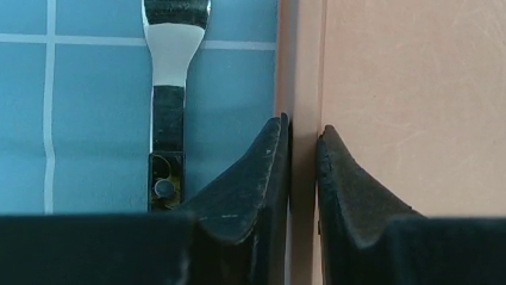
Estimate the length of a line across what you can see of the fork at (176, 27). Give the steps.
True span ~ 2.2 cm
Edge pixels: (144, 29), (206, 27)
Span in pixels = sqrt((206 - 144)**2 + (29 - 27)**2) = 62 px
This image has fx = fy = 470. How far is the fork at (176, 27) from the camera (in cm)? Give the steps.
Distance from the camera = focal length * true span / span in pixels = 470 * 2.2 / 62 = 16.7 cm
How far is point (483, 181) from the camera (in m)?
0.167
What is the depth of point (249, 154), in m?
0.114
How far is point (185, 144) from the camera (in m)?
0.171
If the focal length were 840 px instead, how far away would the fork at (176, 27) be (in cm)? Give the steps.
Distance from the camera = focal length * true span / span in pixels = 840 * 2.2 / 62 = 29.8 cm
